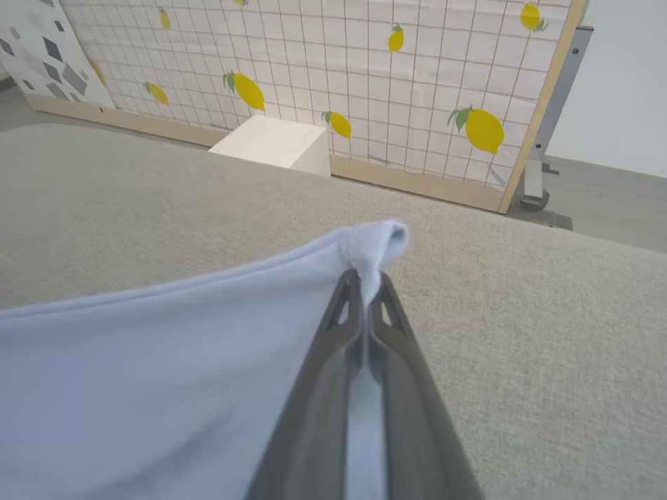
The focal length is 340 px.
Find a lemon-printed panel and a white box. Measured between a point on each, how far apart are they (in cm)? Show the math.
Lemon-printed panel: at (394, 84), depth ≈ 71.8 cm
White box: at (272, 142), depth ≈ 82.5 cm
Difference across the image ≈ 29.6 cm
Depth difference = 82.5 − 71.8 = 10.7 cm
Distance = √(difference across the image² + depth difference²) = √(29.6² + 10.7²) = 31.5 cm
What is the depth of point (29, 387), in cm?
16.7
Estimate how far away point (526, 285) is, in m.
0.249
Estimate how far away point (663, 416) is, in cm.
18.2
